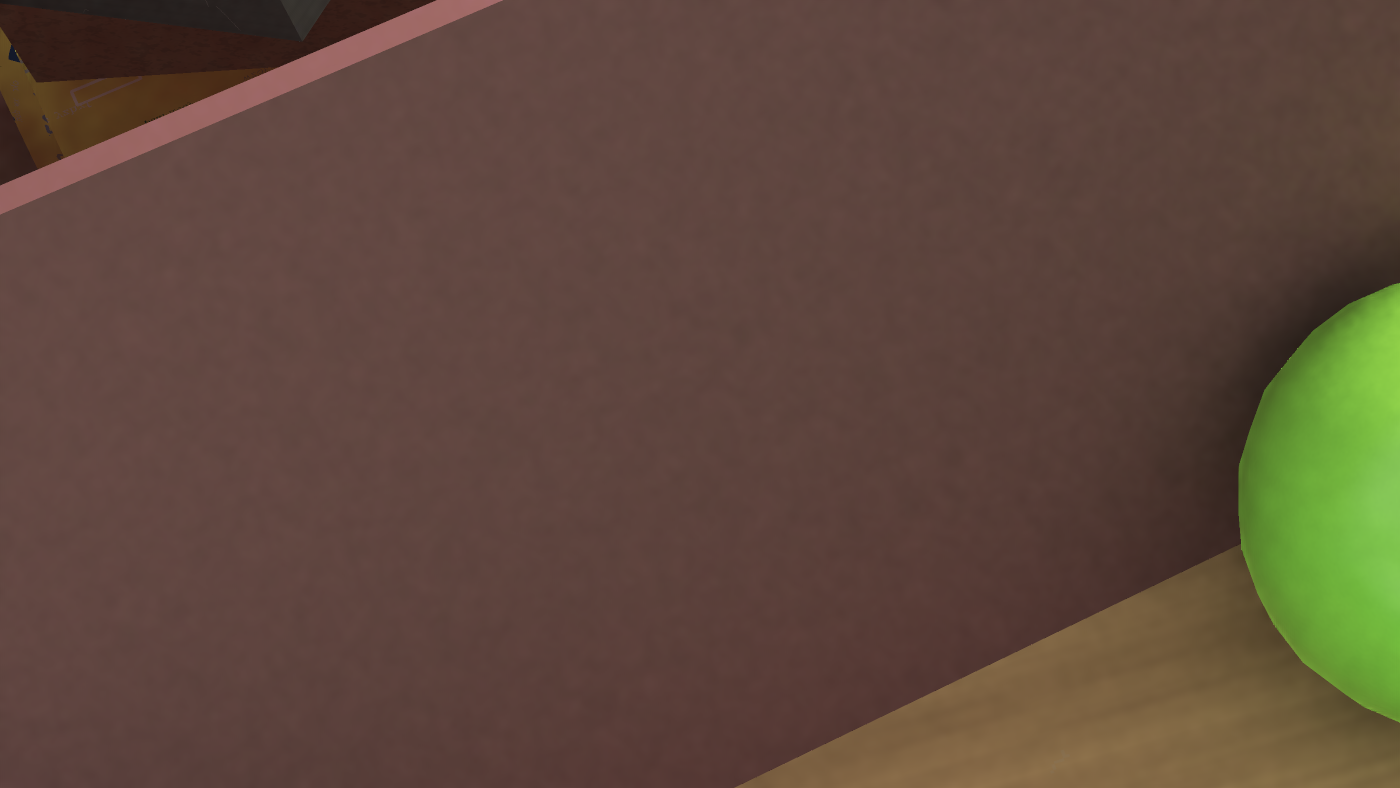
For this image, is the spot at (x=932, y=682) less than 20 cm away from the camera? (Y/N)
N
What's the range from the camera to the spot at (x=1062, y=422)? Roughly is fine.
Somewhere near 46 cm.
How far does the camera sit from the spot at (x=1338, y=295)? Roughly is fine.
Close to 47 cm.
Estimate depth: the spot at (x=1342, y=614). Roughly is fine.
About 43 cm from the camera.
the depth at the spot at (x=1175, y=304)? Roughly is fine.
Maybe 46 cm.
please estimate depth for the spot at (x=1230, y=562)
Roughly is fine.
That's 50 cm.
